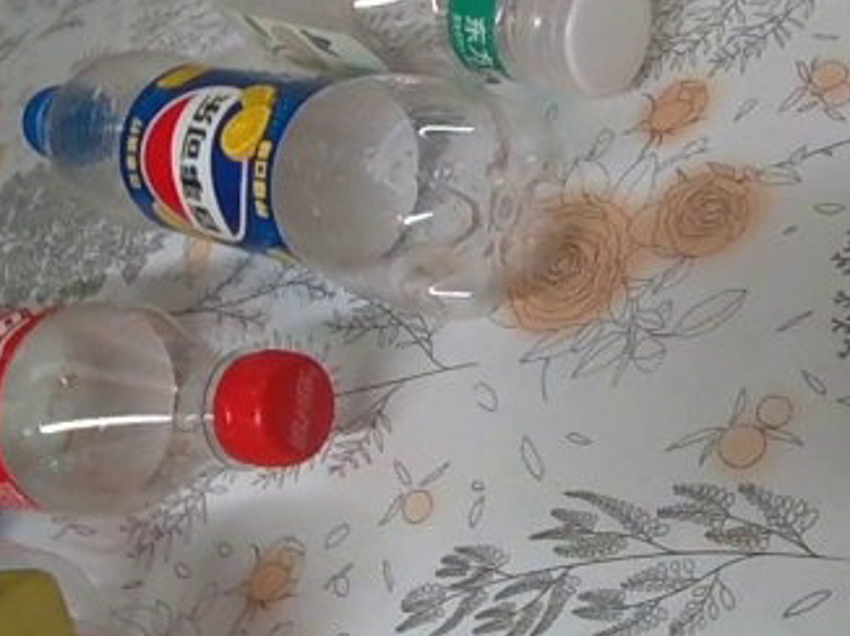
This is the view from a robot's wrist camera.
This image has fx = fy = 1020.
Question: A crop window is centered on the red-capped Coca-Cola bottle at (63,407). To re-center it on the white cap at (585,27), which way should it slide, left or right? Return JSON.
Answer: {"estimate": "right"}

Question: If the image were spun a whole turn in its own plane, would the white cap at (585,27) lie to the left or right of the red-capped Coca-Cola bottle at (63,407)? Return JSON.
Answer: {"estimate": "right"}

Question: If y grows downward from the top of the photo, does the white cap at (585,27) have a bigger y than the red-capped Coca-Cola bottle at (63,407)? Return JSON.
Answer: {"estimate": "no"}

